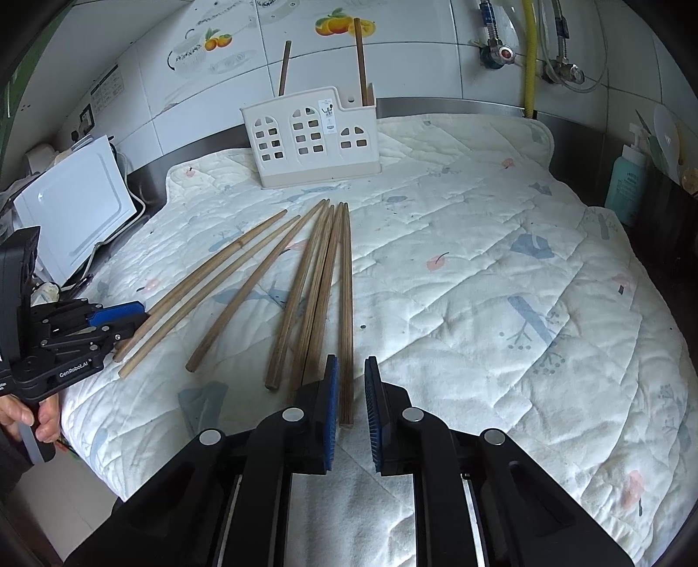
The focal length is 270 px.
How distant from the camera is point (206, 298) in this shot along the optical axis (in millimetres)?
207

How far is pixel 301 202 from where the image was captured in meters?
0.326

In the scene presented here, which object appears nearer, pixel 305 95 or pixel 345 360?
pixel 345 360

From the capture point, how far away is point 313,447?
0.226ft

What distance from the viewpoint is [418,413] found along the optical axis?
0.077 meters

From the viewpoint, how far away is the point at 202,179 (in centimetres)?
46.8

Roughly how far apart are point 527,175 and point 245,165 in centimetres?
50.0

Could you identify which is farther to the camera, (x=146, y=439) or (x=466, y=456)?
(x=146, y=439)

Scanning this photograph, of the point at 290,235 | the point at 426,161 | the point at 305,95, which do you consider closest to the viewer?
the point at 290,235

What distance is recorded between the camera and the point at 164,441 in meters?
0.115

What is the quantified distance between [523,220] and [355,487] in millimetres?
274

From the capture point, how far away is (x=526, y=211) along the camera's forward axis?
24.1 cm

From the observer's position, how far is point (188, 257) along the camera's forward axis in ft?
0.876

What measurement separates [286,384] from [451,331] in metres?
0.098

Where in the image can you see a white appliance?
(74, 209)

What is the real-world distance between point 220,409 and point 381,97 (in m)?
0.479

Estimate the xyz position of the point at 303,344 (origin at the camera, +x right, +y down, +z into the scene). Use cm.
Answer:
(-2.6, 2.8, 15.4)

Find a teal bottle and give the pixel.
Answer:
[625,182]

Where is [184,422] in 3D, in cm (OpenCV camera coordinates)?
(-9.8, 7.5, 12.5)

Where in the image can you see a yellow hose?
(530, 56)
